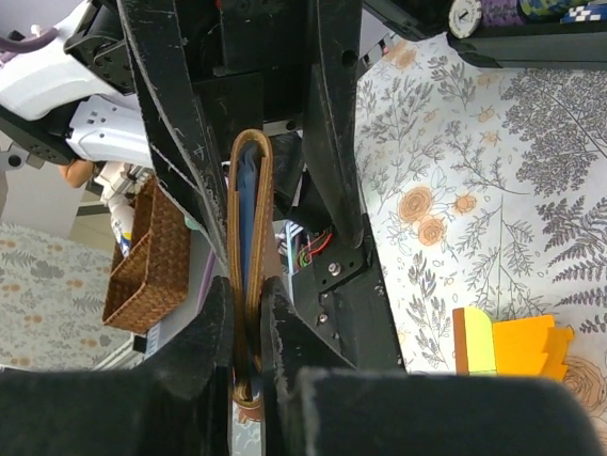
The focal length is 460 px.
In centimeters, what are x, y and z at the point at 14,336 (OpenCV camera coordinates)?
(-130.4, 49.3, 194.2)

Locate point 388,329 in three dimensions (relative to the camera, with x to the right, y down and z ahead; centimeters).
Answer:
(7.7, 9.3, 43.5)

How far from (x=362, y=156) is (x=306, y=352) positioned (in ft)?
1.678

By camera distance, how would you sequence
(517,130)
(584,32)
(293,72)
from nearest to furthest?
(293,72)
(584,32)
(517,130)

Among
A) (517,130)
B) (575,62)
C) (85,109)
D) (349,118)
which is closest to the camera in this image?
(349,118)

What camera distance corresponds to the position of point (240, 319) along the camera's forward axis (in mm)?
100

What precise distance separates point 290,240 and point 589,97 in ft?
1.142

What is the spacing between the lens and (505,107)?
0.448m

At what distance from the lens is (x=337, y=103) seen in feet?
0.658

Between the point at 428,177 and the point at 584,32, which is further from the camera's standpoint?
the point at 428,177

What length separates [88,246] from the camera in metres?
2.355

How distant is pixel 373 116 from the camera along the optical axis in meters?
0.595

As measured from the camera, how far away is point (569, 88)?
0.407 m

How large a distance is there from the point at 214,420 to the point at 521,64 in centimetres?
46.6

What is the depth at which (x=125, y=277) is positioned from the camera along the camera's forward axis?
863 mm

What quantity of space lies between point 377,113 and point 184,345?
0.544 metres

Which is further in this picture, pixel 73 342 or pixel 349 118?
pixel 73 342

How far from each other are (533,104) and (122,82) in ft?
1.144

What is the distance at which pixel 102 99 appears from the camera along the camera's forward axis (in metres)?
0.492

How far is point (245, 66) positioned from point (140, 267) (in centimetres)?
70.1

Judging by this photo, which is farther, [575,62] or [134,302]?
[134,302]

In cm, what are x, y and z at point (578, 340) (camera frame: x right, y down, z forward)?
(17.9, 7.3, 32.2)

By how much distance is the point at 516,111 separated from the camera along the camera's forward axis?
0.435 metres
